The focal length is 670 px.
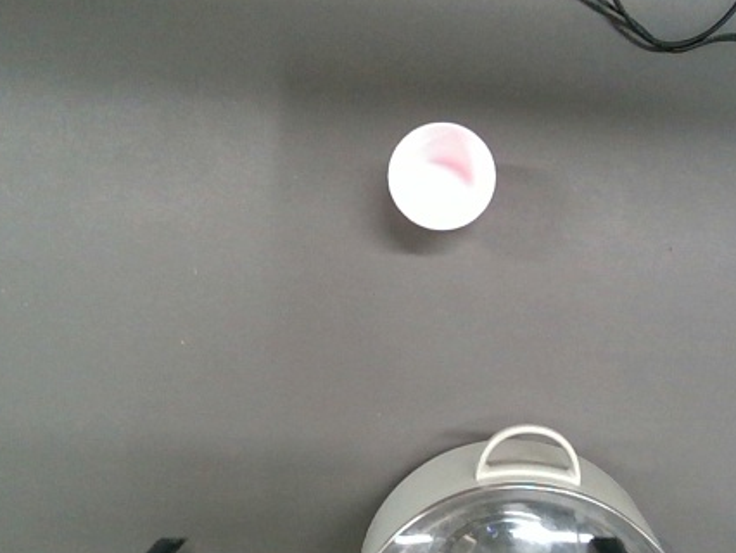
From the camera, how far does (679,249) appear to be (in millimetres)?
545

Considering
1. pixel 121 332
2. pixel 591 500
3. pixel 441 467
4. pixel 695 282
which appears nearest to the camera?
pixel 591 500

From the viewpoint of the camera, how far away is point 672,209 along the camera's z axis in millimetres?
546

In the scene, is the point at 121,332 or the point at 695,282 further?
the point at 121,332

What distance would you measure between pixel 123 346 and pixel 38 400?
0.297ft

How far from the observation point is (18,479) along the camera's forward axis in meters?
0.60

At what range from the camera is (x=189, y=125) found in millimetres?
589

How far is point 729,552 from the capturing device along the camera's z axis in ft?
1.76

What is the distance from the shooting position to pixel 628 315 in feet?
1.80

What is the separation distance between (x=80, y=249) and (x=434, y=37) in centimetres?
35.2

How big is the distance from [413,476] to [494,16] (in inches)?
15.16

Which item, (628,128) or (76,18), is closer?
(628,128)

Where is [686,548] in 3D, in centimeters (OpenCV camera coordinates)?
(27.5, 23.5, 54.0)

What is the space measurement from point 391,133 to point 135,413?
32.7cm

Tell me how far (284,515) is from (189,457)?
97 mm

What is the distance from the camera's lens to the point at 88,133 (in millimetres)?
598

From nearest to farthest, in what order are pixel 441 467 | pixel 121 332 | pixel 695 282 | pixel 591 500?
pixel 591 500 < pixel 441 467 < pixel 695 282 < pixel 121 332

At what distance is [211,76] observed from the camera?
588 millimetres

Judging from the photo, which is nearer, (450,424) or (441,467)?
(441,467)

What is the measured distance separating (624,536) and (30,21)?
0.63 m

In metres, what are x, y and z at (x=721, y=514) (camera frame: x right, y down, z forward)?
(0.304, 0.204, 0.537)

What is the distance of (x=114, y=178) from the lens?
1.953 feet

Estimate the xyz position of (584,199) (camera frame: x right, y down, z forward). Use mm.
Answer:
(182, -64, 554)
